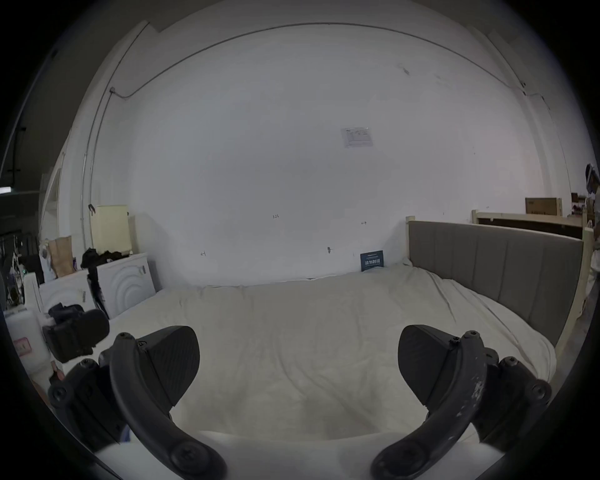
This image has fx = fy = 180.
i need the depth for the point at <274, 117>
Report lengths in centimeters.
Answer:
From the lens, the point at <274, 117> is about 112.4 cm away.
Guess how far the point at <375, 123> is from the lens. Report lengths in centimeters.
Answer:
From the lens, the point at <375, 123> is about 109.2 cm away.
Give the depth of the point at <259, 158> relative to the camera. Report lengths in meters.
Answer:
Looking through the camera, the point at <259, 158> is about 1.173 m away.
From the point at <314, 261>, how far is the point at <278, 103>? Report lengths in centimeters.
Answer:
Measured in 3D, the distance from the point at <314, 261> to the point at <278, 103> is 124.2 cm.
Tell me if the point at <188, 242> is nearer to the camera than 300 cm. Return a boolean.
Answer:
True
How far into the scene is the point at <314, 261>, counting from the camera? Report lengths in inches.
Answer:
The distance between the lens and the point at <314, 261> is 48.8 in.
